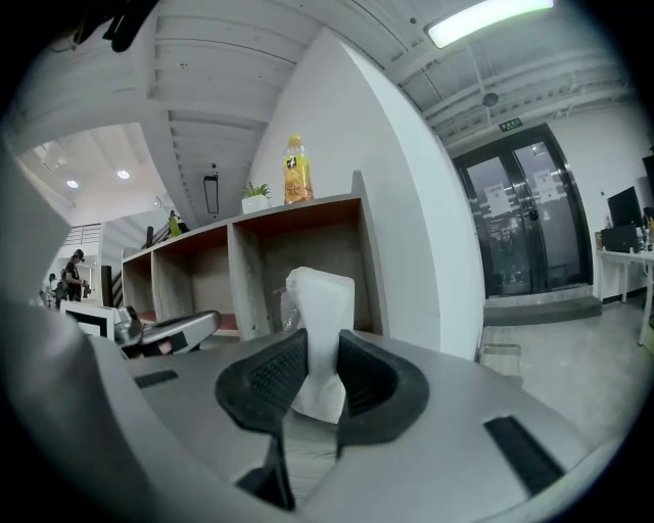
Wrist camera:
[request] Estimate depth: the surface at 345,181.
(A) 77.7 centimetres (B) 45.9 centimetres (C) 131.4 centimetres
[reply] B
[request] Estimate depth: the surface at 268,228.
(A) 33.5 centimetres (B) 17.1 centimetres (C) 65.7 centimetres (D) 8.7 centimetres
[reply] A
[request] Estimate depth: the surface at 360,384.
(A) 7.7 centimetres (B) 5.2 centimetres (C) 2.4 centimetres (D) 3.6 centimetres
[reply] A
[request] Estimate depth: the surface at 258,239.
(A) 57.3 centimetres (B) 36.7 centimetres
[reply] B
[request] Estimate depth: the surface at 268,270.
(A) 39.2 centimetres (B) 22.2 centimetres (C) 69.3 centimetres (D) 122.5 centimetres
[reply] A
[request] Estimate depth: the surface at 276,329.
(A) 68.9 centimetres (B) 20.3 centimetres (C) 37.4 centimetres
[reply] C
